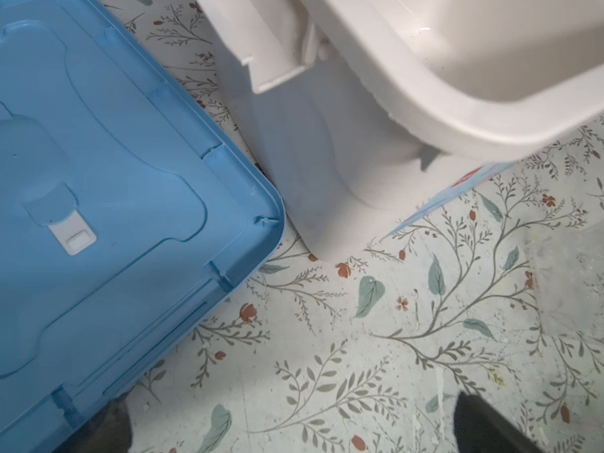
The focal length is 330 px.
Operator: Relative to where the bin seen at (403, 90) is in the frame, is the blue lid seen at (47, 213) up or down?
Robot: down
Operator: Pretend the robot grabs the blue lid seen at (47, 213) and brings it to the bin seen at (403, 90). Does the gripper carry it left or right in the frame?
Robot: right
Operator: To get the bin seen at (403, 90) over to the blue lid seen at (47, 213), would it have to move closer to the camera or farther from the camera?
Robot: farther
